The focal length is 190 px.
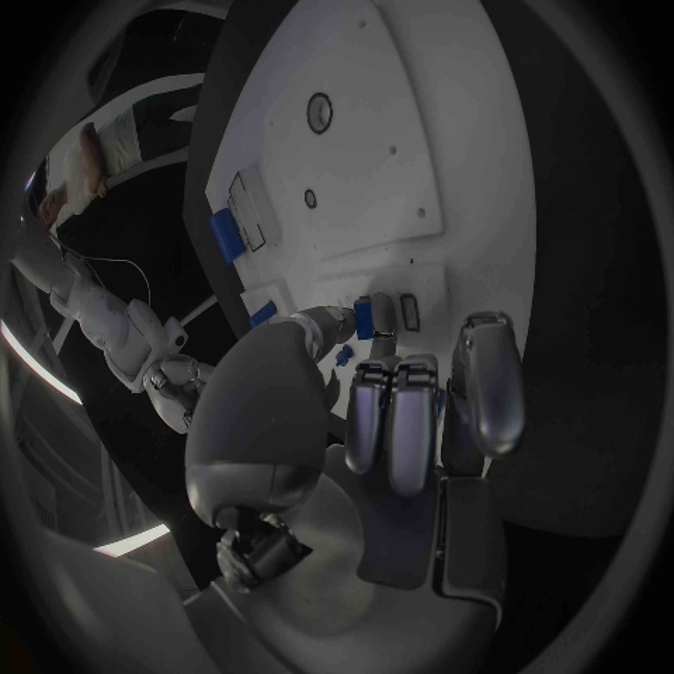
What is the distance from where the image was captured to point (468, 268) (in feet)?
0.307

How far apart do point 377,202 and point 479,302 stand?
78 millimetres

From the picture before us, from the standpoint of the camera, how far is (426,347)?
0.132m

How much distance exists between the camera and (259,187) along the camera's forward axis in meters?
0.159

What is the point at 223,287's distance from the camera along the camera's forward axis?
45.2cm

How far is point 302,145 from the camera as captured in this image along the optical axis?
10.9 cm

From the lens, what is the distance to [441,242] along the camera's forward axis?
0.097 meters

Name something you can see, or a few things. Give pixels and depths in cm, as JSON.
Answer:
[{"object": "white task board", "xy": [365, 127], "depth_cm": 8.0}]

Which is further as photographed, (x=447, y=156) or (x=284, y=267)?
(x=284, y=267)

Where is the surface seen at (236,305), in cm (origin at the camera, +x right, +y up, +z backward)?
(-26.6, 6.8, -45.1)

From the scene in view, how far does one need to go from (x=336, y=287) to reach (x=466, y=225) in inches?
4.23

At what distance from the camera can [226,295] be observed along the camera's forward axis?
473 mm

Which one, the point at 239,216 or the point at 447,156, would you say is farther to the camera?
the point at 239,216

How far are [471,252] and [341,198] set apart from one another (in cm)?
8.4

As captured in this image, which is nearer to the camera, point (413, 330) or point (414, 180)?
point (414, 180)

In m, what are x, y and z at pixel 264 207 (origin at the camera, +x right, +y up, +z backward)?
(-0.075, 0.105, -0.167)

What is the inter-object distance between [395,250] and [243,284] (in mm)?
296

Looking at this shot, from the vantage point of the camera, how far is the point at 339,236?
0.133 metres
